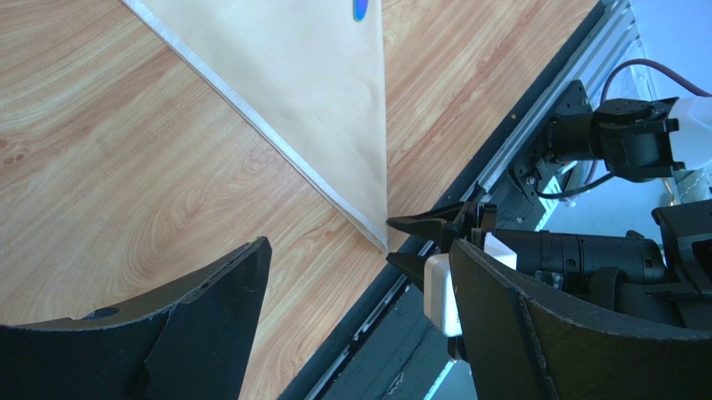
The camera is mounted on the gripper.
### how far ahead along the gripper direction is the napkin at x=309, y=83
Report lengths in mm.
205

### Which way, and how far, should the hand shift sideways to be centered on the napkin at x=309, y=83, in mm?
left 47

